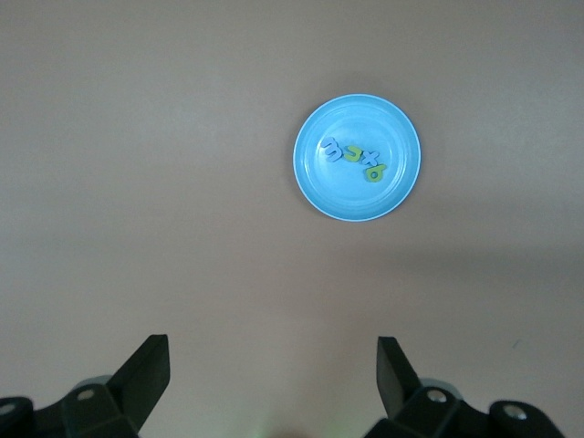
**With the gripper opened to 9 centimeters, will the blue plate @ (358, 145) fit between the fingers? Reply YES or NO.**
NO.

